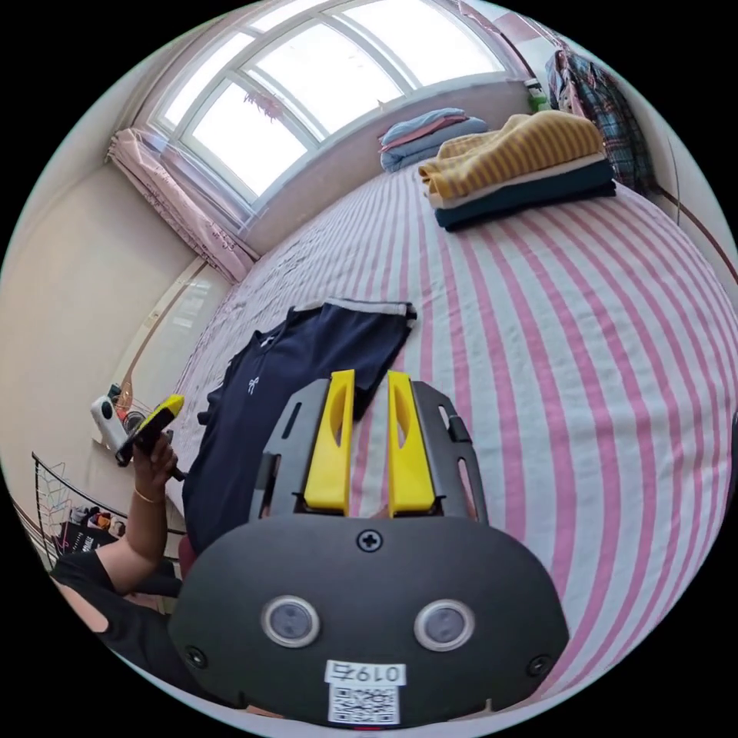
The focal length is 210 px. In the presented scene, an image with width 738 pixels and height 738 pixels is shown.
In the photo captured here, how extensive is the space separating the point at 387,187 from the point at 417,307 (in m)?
1.157

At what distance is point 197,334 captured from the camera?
198.0cm

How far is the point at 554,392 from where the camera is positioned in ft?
0.529

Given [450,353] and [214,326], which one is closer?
[450,353]

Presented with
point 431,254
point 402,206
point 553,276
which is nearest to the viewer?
point 553,276

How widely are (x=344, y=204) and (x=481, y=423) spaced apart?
5.635ft

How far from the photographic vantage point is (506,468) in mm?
159

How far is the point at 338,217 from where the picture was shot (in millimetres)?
1097

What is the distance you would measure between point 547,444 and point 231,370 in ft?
3.079

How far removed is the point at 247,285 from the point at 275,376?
5.776 ft

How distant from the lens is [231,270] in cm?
216.4

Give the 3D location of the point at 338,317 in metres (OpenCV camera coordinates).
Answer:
(-0.069, -0.119, 0.442)

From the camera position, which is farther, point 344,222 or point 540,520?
point 344,222

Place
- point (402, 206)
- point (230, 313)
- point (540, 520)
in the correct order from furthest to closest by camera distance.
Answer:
1. point (230, 313)
2. point (402, 206)
3. point (540, 520)

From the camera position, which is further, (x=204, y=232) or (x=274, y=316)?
(x=204, y=232)

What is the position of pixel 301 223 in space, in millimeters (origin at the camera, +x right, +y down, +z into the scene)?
(-750, -1618, 1915)

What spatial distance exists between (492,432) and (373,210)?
1.031m

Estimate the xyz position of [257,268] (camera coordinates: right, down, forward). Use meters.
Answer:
(-1.201, -1.114, 1.936)

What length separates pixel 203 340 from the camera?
5.968 feet

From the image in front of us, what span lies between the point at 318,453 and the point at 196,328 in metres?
2.831

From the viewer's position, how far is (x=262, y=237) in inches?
82.27

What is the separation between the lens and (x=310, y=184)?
152.6 cm

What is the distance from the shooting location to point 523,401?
178mm
